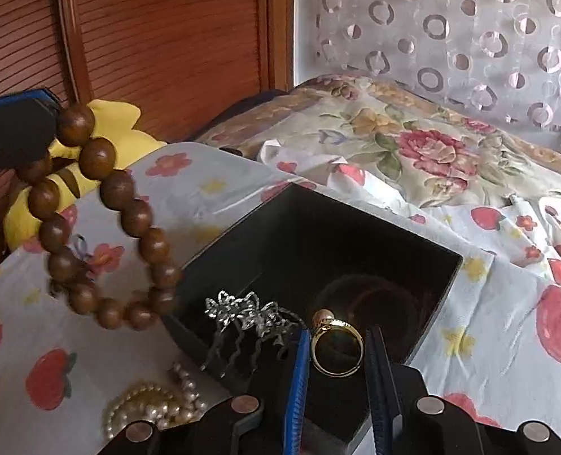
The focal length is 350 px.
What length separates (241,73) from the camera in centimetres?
114.9

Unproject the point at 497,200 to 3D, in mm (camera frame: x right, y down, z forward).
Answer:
(530, -76, 738)

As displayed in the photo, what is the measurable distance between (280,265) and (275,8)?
1198 mm

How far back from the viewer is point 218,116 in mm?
1131

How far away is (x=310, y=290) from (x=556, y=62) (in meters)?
1.884

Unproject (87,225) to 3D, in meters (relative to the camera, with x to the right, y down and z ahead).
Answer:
(-0.207, -0.006, 0.330)

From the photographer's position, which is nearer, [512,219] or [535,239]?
[535,239]

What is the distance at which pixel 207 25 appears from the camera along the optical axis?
0.939 metres

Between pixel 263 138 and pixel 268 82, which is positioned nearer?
pixel 263 138

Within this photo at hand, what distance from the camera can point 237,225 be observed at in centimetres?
21.6

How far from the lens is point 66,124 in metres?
0.085

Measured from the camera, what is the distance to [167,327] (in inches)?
7.42

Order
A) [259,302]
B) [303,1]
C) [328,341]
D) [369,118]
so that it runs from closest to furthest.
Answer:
[328,341], [259,302], [369,118], [303,1]

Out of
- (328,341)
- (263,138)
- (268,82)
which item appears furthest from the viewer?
(268,82)

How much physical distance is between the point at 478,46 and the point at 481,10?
208mm

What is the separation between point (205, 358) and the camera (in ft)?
0.552

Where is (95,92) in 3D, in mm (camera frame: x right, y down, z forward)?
(-478, -342, 744)

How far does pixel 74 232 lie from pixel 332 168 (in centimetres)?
50.5

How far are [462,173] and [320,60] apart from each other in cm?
157.6

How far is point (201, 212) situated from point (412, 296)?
0.671 ft

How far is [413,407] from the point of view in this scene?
2.80 inches

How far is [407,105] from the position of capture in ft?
3.772
